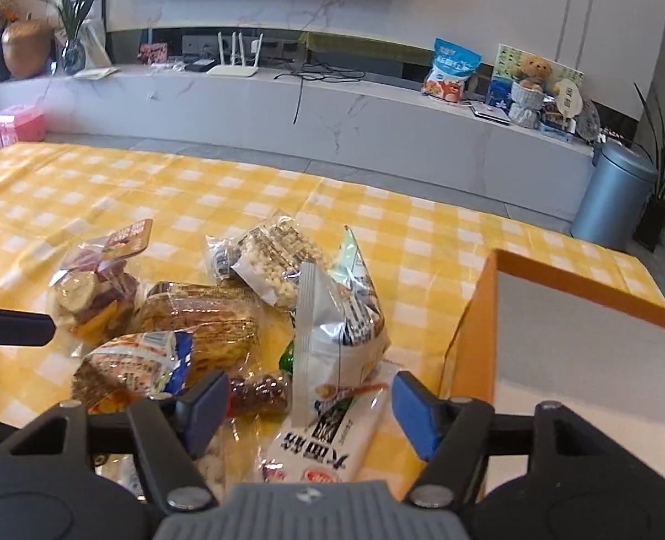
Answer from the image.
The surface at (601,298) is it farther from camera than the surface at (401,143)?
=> No
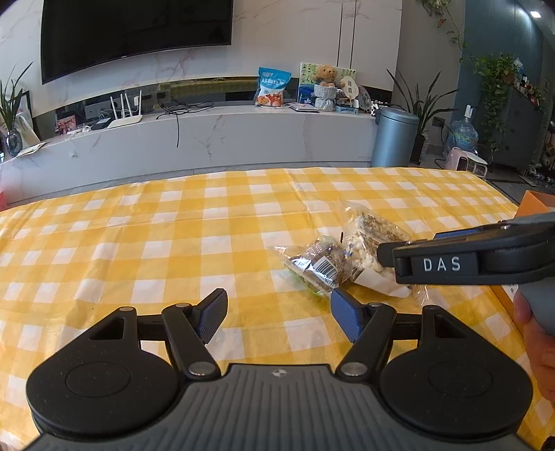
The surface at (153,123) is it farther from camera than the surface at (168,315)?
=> Yes
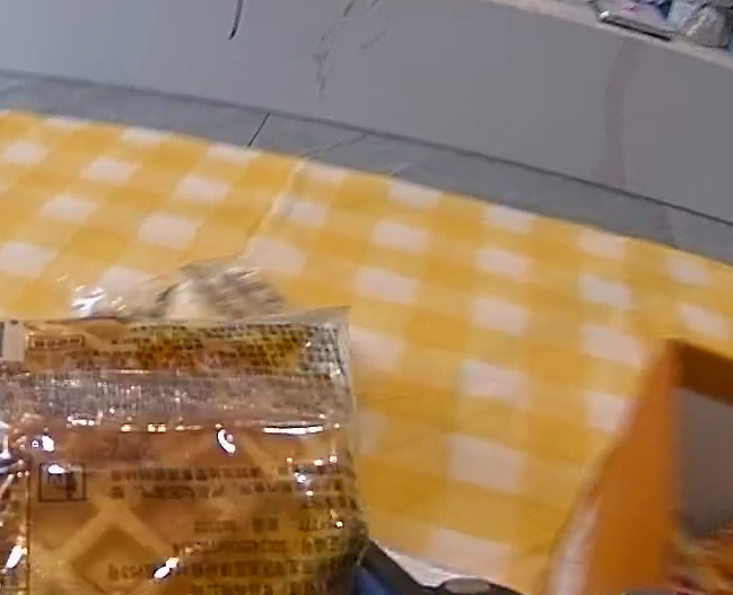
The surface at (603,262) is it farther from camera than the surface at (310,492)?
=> Yes
